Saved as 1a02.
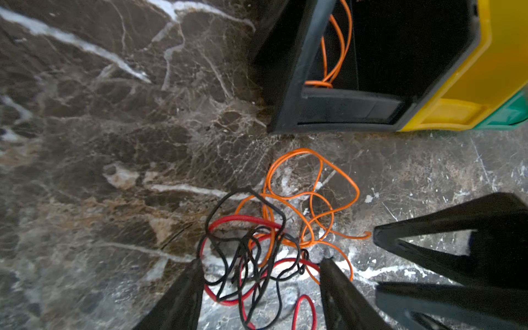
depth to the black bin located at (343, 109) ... 4.7 in
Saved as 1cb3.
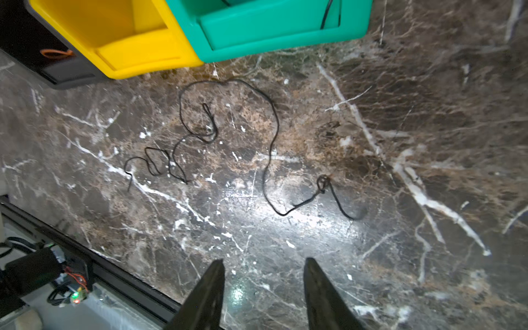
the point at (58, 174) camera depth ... 13.3 in
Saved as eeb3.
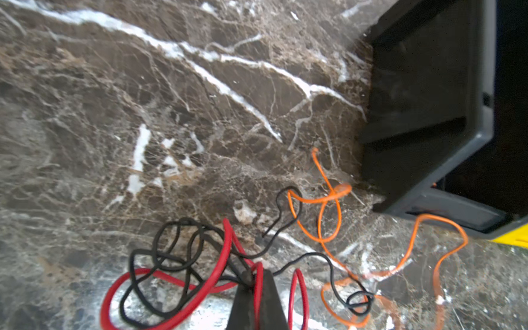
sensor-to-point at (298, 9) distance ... 6.6 in
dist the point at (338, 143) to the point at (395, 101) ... 1.9 in
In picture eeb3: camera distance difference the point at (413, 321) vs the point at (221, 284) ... 2.1 in
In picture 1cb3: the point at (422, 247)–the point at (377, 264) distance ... 1.4 in
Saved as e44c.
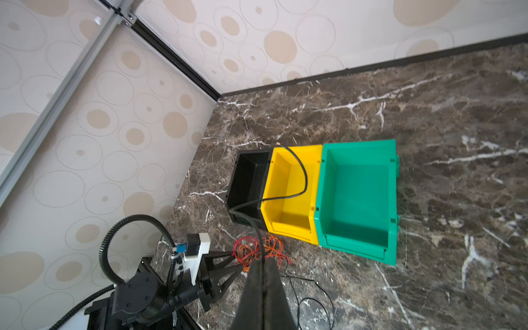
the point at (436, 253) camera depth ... 11.2 in
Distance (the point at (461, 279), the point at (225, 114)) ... 29.9 in
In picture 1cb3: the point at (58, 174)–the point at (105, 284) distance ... 8.2 in
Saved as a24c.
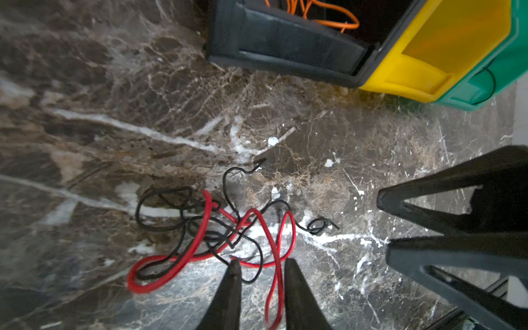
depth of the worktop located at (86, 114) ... 3.7 in
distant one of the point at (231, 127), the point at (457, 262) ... the point at (231, 127)
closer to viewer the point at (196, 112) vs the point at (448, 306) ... the point at (196, 112)
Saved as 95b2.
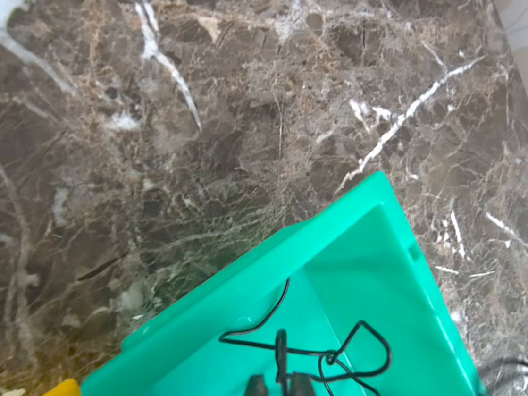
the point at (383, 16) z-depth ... 11.0 in
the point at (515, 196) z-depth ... 12.9 in
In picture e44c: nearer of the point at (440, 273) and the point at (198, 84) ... the point at (440, 273)
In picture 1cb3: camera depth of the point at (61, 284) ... 15.7 in
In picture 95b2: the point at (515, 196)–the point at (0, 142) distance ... 16.7 in
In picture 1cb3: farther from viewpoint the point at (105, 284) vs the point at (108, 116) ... the point at (105, 284)
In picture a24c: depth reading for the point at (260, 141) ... 5.5 in
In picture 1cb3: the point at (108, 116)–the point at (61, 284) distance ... 15.9 in
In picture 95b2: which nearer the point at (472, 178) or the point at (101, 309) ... the point at (101, 309)
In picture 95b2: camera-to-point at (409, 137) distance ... 10.5 in
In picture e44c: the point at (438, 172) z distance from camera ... 12.5 in
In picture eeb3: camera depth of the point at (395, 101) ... 6.1 in
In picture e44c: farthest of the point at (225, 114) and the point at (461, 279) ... the point at (225, 114)
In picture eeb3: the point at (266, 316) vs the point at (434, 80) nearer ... the point at (266, 316)
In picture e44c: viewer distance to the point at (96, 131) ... 23.7 in
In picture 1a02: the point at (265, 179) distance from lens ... 5.5 in
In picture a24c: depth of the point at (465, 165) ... 4.7 in
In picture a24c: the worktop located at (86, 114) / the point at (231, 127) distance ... 3.0 in
